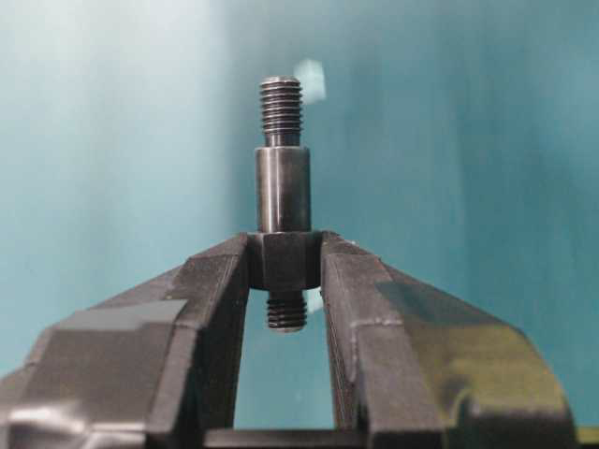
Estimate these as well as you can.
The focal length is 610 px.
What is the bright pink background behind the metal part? The background is blue-green, not pink.
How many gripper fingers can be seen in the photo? Two fingers.
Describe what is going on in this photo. A dark gripper reaches in from the bottom of the photo and holds a metal part between its fingers. The part has a smooth cylinder in the middle and threads at its ends. Behind it is a plain, blurry blue-green background with a bright shine on the left.
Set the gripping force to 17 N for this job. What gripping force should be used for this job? The gripping force should be 17 N.
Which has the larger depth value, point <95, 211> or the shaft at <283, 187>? point <95, 211>
